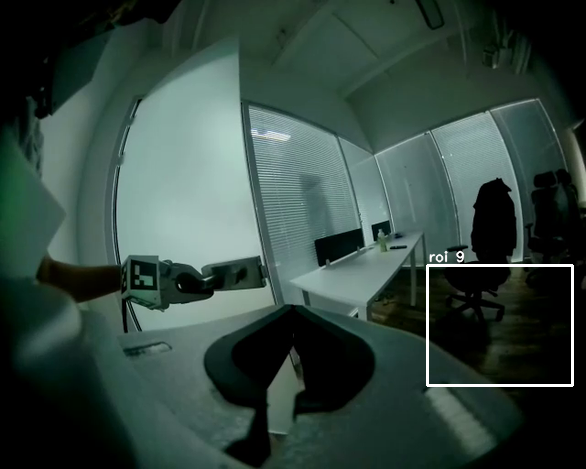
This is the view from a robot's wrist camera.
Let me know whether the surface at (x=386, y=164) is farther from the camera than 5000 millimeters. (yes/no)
no

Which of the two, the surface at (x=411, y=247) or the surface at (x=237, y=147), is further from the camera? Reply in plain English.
Comparing the surface at (x=237, y=147) and the surface at (x=411, y=247), the more distant object is the surface at (x=411, y=247).

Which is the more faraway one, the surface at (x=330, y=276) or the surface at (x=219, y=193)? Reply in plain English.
Of the surface at (x=330, y=276) and the surface at (x=219, y=193), the one farther from the camera is the surface at (x=330, y=276).

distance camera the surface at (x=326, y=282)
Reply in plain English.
The camera is separated from the surface at (x=326, y=282) by 803 millimeters.

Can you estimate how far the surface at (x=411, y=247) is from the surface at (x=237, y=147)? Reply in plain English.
From the surface at (x=237, y=147) to the surface at (x=411, y=247) it is 1636 millimeters.

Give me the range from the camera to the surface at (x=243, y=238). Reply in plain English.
By my estimate, the surface at (x=243, y=238) is 823 millimeters from the camera.

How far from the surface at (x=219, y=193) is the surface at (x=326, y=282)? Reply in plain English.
Measured point to point, the surface at (x=326, y=282) and the surface at (x=219, y=193) are 849 millimeters apart.

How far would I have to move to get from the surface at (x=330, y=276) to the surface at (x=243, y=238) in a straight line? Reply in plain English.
In the real scene, the surface at (x=330, y=276) and the surface at (x=243, y=238) are separated by 622 millimeters, point to point.

